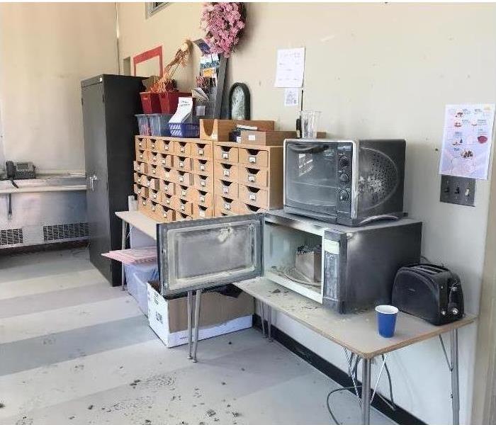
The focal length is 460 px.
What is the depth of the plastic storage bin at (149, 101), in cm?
360.7
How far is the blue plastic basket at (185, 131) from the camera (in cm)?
317.2
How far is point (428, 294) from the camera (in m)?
1.671
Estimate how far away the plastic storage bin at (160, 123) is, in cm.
347.5
